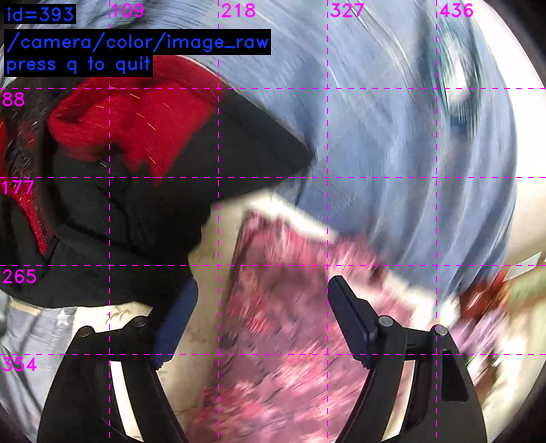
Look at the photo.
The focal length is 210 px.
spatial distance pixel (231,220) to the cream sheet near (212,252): 37 mm
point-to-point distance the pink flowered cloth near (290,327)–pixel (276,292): 39 mm
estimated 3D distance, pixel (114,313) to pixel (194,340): 68 mm
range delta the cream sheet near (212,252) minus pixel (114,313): 60 mm
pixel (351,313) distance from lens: 82 mm
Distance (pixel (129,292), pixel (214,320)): 74 mm
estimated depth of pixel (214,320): 161 mm
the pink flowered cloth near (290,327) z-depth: 188 mm
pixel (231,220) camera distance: 199 mm
